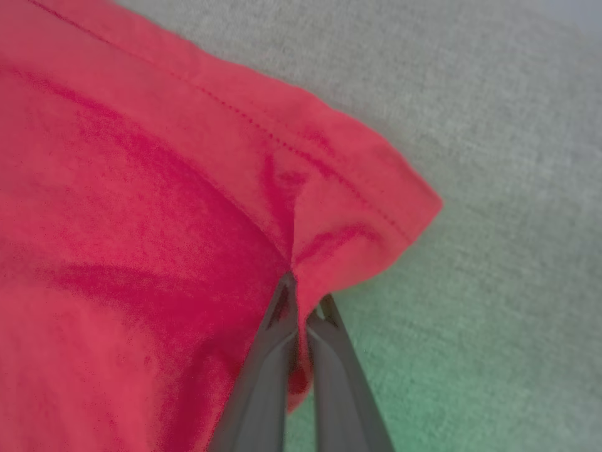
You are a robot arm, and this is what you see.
Give the 3D distance separating pixel x=153, y=21 and pixel x=54, y=372. 136mm
Depth reading at pixel x=153, y=21? 118mm
distance camera pixel x=158, y=343 102mm
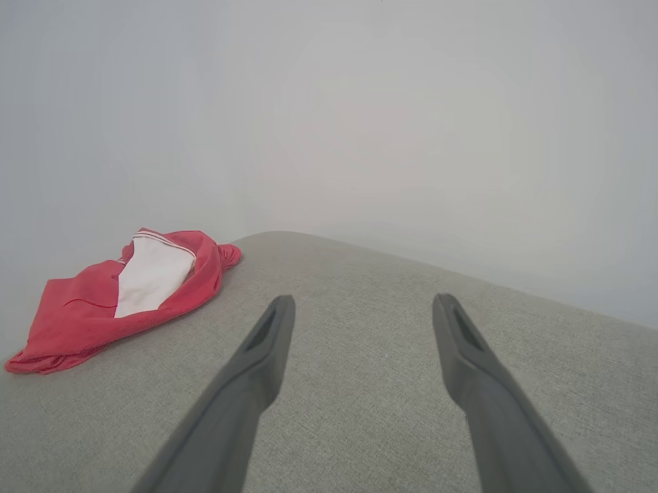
Give the 3D distance separating pixel x=55, y=171 and pixel x=407, y=137. 766mm
Depth reading at pixel x=407, y=137? 537mm
distance camera pixel x=452, y=268 567mm
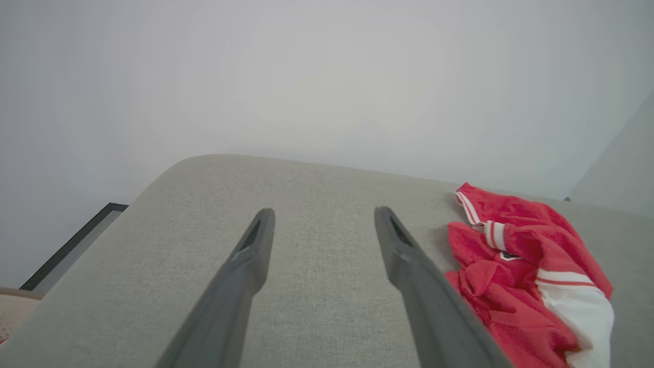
Give the 3D distance separating pixel x=119, y=77 and pixel x=399, y=50. 569mm
Depth reading at pixel x=299, y=21? 447mm
distance camera pixel x=282, y=305 239mm
